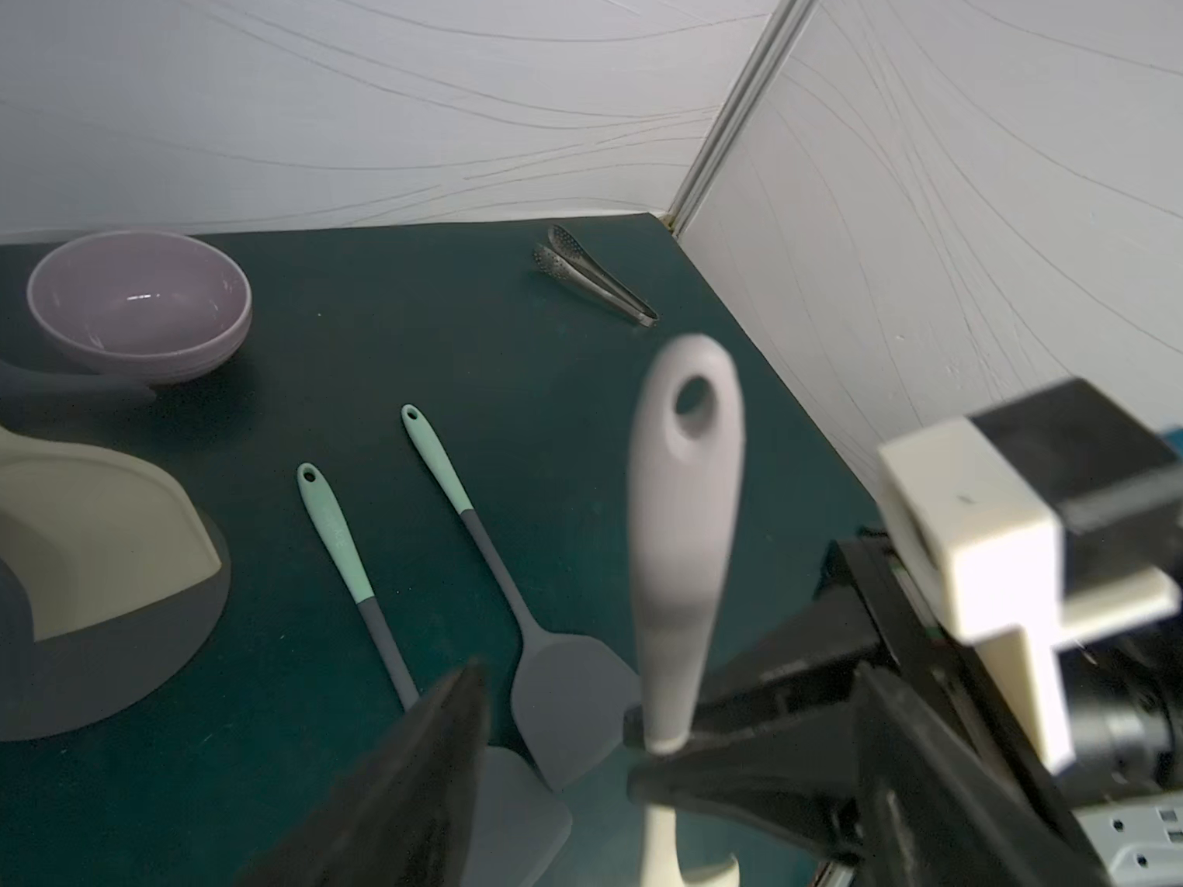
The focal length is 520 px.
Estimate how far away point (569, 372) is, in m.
0.59
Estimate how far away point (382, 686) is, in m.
0.36
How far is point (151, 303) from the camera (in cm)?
39.8
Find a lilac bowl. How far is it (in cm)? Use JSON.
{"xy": [141, 299], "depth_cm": 39.4}
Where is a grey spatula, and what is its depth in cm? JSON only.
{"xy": [576, 687], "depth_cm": 39.8}
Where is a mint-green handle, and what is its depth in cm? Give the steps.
Location: (415, 423)
Edge pixels: (404, 405), (467, 510)
Apparent span = √((467 − 404)² + (510 − 405)²) = 122 px
Physical span ≈ 11.0 cm
Depth = focal length × physical span ÷ apparent span = 520 × 11.0 ÷ 122 = 46.9 cm
